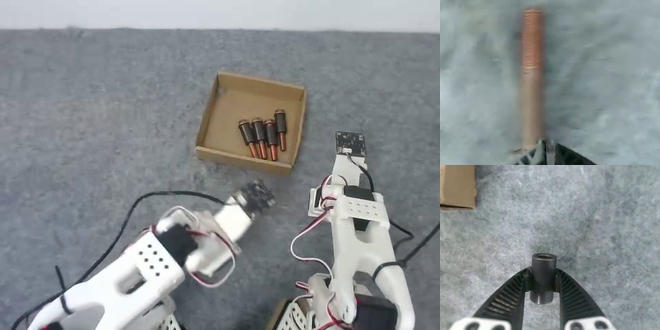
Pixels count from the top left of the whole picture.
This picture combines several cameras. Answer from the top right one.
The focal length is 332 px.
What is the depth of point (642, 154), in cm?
15.8
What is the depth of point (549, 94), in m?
0.154
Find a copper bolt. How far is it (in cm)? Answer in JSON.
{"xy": [530, 77], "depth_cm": 15.0}
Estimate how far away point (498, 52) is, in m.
0.153
